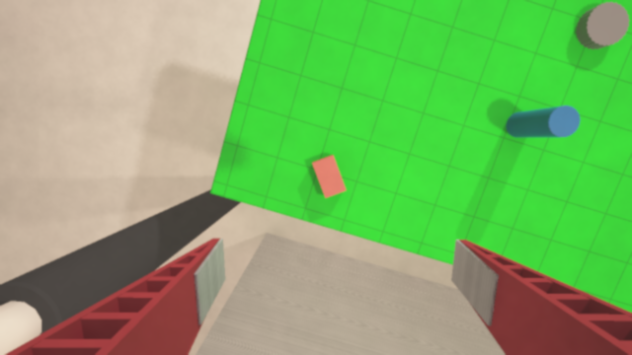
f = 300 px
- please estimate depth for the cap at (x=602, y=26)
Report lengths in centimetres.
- 28 cm
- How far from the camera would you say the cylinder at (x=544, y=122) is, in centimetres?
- 25 cm
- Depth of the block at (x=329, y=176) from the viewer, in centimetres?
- 30 cm
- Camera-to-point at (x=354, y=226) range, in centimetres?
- 32 cm
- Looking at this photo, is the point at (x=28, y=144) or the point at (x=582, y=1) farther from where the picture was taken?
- the point at (x=28, y=144)
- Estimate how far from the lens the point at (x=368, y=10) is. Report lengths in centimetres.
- 29 cm
